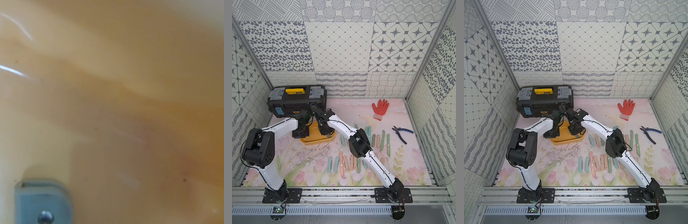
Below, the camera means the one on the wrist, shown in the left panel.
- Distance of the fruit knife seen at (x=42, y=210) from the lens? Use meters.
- 0.078 meters
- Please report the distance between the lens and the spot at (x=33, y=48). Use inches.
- 3.1 inches
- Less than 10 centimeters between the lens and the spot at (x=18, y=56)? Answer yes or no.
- yes
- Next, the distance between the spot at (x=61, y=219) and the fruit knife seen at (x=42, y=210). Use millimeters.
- 7 millimeters
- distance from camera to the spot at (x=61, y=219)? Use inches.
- 3.2 inches
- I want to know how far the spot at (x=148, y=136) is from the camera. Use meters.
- 0.094 meters
